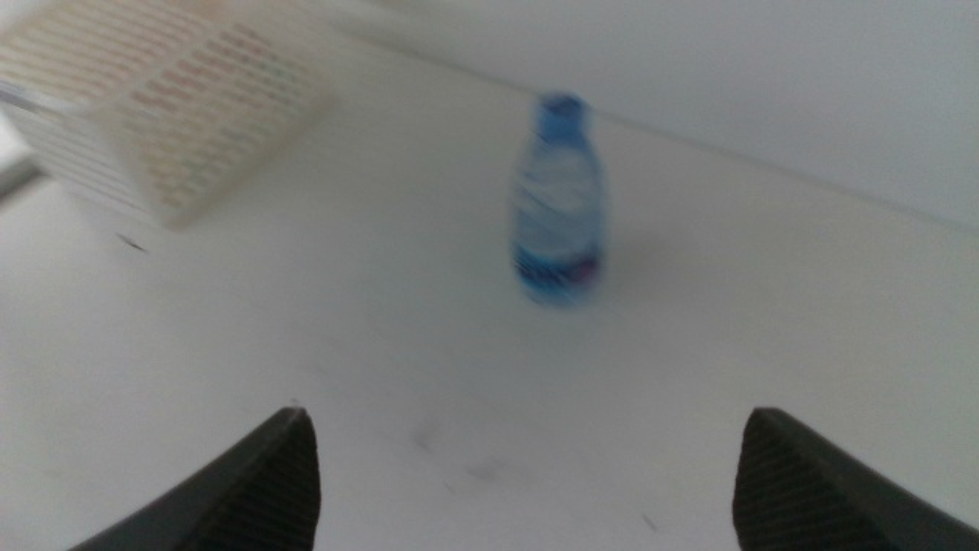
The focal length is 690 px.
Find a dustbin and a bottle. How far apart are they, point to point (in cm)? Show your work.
Dustbin: pixel (169, 106), depth ≈ 56.3 cm
Bottle: pixel (559, 207), depth ≈ 44.8 cm
Gap across the image ≈ 31.8 cm
Depth gap = 56.3 - 44.8 = 11.5 cm
Straight-line distance = √(gap across the image² + depth gap²) = √(31.8² + 11.5²) = 33.8 cm
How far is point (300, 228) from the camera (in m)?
0.584
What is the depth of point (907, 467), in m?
0.422
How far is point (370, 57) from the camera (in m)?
0.732
